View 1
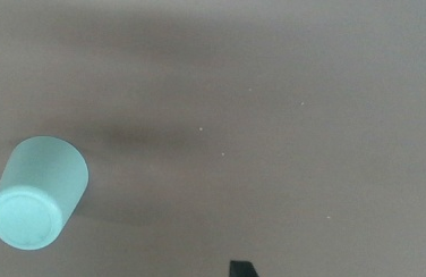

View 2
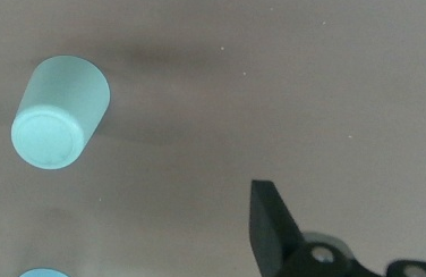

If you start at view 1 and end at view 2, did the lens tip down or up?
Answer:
down
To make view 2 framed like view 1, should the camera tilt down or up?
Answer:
up
